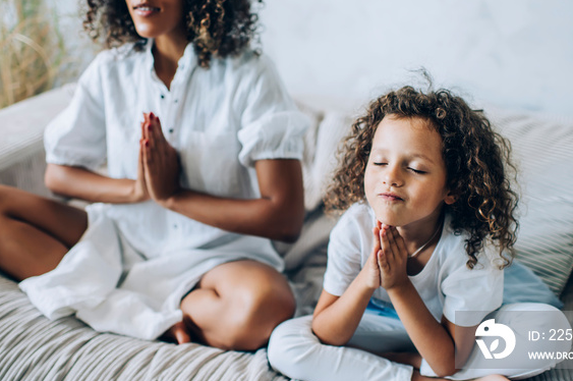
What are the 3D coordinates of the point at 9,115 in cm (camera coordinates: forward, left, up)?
(156, 81, 22)

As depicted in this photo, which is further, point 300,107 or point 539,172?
point 300,107

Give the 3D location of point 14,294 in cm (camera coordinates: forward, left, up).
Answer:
(109, 55, -21)

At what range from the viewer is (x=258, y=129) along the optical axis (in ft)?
3.60

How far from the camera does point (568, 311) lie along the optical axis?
3.52 feet

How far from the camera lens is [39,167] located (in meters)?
1.44

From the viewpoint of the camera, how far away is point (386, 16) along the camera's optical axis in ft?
5.54

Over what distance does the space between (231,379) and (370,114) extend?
53 centimetres

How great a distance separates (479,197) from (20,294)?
36.2 inches

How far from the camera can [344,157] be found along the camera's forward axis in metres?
1.04

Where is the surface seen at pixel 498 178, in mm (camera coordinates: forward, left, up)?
(900, -363, 20)

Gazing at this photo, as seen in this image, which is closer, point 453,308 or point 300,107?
point 453,308

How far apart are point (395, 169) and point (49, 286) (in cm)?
74

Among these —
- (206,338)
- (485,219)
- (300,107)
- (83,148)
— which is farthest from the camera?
(300,107)

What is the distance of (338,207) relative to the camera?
1084mm

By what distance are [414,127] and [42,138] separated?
3.54 ft

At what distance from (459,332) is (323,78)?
117 cm

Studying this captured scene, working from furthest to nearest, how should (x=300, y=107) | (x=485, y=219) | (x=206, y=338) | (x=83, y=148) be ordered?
(x=300, y=107), (x=83, y=148), (x=206, y=338), (x=485, y=219)

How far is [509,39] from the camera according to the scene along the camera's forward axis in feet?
5.11

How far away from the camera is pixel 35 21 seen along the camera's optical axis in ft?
6.75

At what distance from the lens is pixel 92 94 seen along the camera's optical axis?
1.26 m

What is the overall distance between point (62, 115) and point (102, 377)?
67 cm

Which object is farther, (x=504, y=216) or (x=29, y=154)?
(x=29, y=154)
